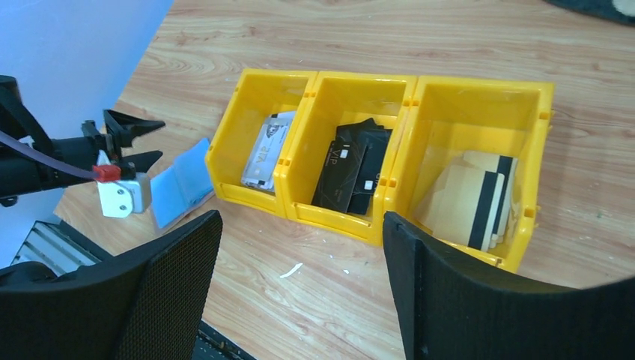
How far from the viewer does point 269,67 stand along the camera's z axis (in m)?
0.54

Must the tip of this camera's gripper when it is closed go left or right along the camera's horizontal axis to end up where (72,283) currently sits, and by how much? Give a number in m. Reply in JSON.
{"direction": "left", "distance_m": 0.046}

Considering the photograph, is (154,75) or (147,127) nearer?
(147,127)

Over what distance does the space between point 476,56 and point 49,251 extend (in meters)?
0.79

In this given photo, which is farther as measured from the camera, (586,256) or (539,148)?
(586,256)

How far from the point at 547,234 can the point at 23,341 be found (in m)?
0.38

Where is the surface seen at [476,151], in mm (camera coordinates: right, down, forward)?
(180, -30, 355)

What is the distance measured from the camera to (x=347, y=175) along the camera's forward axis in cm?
39.9

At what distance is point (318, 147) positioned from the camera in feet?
1.33

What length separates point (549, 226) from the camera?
1.017 ft

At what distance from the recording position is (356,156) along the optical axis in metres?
0.40

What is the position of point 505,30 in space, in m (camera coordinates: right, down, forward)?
(0.238, -0.183, 0.396)

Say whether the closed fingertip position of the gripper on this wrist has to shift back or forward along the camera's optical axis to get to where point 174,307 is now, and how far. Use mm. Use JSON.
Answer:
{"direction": "back", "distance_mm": 48}

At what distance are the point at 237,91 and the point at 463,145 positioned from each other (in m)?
0.29

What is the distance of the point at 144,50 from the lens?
2.438 ft

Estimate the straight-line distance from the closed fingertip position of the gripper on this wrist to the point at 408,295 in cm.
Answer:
5.8

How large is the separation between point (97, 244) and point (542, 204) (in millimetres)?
661

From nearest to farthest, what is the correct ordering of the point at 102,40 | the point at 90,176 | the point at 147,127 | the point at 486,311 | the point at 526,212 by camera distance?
the point at 486,311 < the point at 526,212 < the point at 90,176 < the point at 147,127 < the point at 102,40

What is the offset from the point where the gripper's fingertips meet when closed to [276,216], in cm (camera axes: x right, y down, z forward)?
(-4.5, 3.2, 28.6)

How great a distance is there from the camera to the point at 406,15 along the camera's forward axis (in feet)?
1.52

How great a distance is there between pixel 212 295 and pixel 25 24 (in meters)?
0.59

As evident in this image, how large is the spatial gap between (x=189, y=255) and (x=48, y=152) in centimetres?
34.7

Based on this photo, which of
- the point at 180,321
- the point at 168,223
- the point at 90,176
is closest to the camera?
the point at 180,321

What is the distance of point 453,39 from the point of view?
42.0 centimetres

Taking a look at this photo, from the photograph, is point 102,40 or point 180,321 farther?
point 102,40

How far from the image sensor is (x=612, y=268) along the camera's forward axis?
28.1cm

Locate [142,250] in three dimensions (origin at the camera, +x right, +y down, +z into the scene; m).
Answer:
(-0.052, 0.022, 0.098)
